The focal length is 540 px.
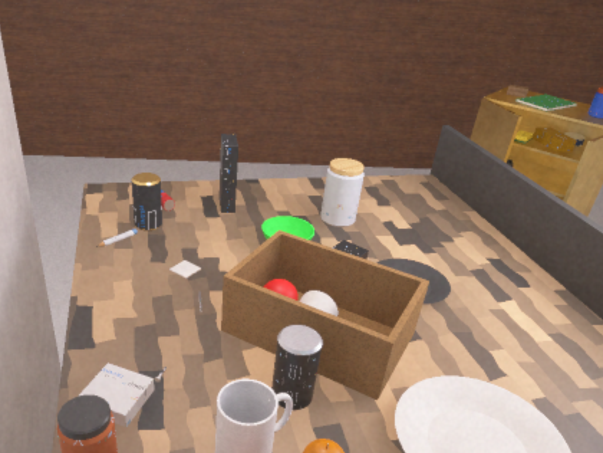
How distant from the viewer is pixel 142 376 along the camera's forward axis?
79.7 cm

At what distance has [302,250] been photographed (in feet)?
3.418

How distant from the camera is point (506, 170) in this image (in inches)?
55.24

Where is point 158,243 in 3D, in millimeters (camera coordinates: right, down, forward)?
(-325, 39, 1192)

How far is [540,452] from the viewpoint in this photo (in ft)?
2.599

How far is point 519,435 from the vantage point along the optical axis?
0.821 m

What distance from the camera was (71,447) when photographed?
61.0 centimetres

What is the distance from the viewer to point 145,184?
1.178m

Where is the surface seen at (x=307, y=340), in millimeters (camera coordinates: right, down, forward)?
(9, 166, 776)

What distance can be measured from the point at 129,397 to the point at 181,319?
228mm

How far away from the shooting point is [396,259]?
1.217m

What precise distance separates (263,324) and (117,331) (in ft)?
0.869

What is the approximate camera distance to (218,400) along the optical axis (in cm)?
67.1

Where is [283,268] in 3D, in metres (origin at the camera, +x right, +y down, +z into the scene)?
(-0.038, 0.085, 1.079)
